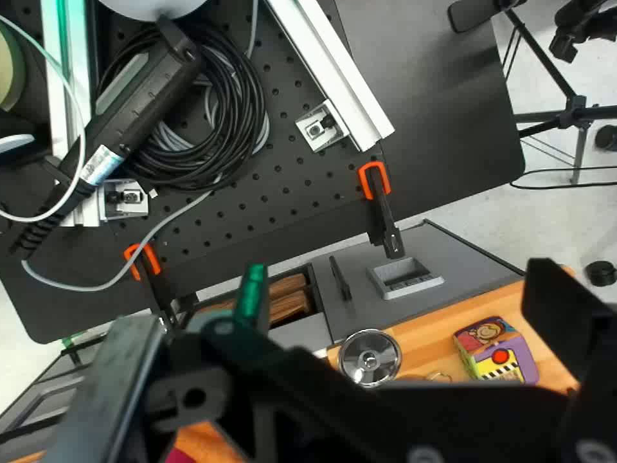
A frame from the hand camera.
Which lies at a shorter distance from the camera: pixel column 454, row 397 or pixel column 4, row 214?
pixel column 454, row 397
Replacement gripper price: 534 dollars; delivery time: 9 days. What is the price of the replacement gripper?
The replacement gripper costs 534 dollars.
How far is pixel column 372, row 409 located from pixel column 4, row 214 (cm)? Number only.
51.1
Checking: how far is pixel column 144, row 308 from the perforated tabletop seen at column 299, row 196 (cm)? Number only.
21.7
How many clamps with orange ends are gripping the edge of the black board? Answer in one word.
Two
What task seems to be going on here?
A robot or hand-held gripper seems to be working over a cluttered workbench, but the exact task isn't clear.
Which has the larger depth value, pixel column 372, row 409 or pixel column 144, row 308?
pixel column 144, row 308
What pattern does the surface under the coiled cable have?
Rows of small round holes
